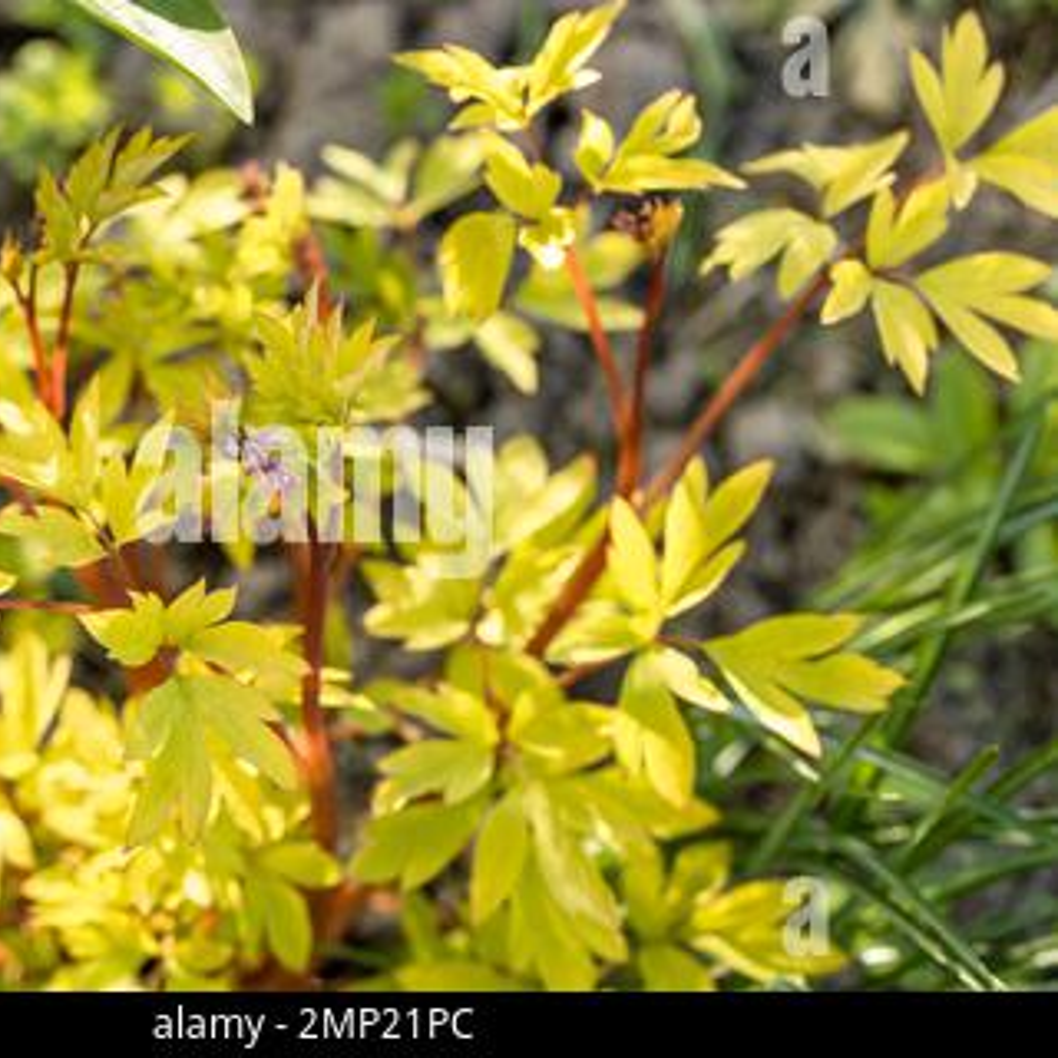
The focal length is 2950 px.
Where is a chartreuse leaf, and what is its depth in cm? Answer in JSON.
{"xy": [196, 636], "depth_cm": 74.1}
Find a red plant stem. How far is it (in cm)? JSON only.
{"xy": [676, 461], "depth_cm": 82.9}
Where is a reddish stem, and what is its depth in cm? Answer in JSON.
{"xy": [312, 695], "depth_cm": 78.7}
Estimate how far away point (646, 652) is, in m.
0.782
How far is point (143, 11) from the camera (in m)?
0.773
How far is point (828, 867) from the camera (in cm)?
89.4
